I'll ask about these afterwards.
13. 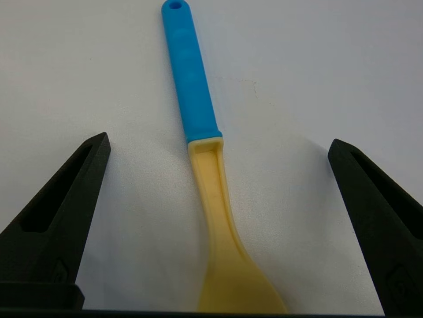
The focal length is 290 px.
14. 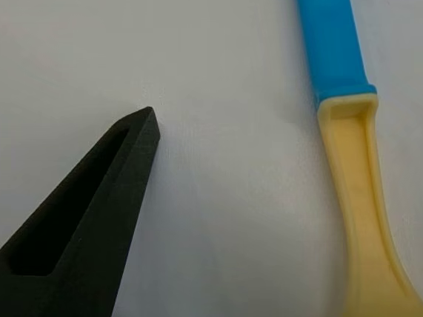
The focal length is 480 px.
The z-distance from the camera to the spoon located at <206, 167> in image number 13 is 14.0 cm.
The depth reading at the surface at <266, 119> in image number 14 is 14.8 cm.
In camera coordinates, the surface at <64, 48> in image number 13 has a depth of 15.7 cm.
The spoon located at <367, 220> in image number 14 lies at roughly 13.3 cm from the camera.
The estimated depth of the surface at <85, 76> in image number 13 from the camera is 15.4 cm.
